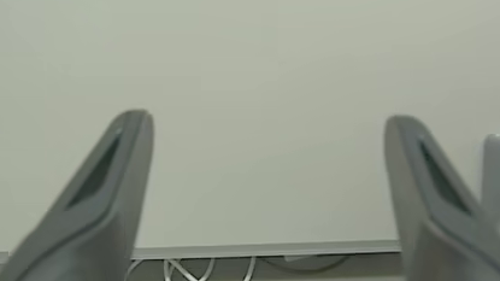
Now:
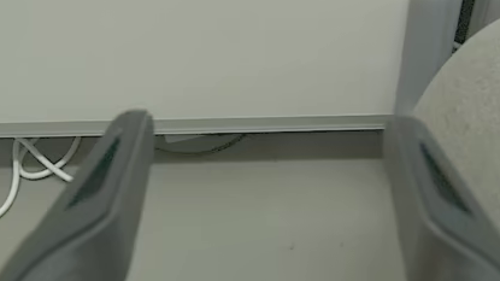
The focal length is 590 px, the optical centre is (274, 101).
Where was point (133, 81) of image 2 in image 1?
[264, 213]
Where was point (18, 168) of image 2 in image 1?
out of view
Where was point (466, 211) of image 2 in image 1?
on the gripper
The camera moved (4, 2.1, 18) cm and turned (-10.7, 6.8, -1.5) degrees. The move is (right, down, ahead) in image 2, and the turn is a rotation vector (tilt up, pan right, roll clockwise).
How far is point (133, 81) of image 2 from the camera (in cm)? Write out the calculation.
Same point in image 1: (264, 213)
Lens distortion: small
Corrected for the turn = (264, 213) rotated by (10.7, -6.8, 1.5) degrees = (193, 101)
Shift in x = 193 - 133 = 60 px
Pixels from centre = 193 - 274 = -81 px
Depth = (focal length · move right - pixels from centre · move ahead) / shift = (590 · 4 - (-81) · 18) / 60 = (2360 - (-1458)) / 60 = 3818 / 60 = 63.6 cm
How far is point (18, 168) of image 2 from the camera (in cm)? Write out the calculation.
Same point in image 1: out of view, so can't triangulate
Estimated depth ≈ 71.4 cm
